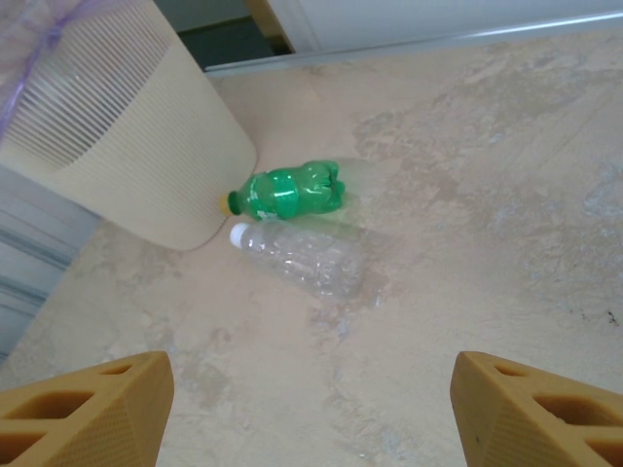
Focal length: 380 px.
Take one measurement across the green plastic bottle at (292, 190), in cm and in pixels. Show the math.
Actual size ≈ 15.7 cm
Opposite edges: (221, 202), (342, 183)
Size in the image = √((342 − 221)² + (202 − 183)²) = 122 px
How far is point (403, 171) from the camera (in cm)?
44.1
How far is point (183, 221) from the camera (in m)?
0.491
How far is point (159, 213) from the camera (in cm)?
46.9
